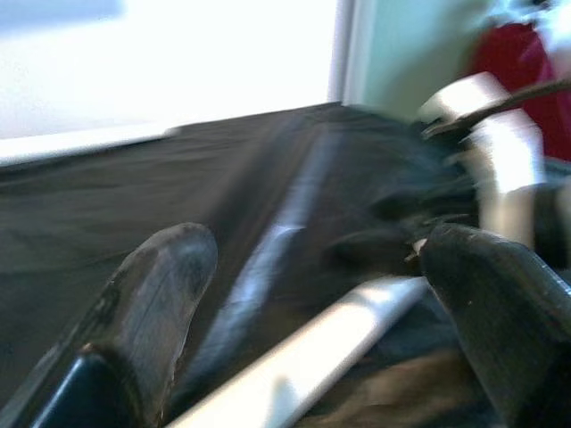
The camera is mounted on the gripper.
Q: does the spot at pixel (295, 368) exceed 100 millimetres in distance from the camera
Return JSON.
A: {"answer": true}
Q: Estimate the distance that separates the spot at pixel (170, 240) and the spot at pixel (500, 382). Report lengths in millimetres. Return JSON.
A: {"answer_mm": 73}
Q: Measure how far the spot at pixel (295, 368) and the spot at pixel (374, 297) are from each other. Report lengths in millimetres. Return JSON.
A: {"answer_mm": 83}
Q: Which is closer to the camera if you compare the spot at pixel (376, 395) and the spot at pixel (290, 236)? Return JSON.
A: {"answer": "spot at pixel (376, 395)"}
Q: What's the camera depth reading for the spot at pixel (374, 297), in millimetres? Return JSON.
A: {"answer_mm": 267}
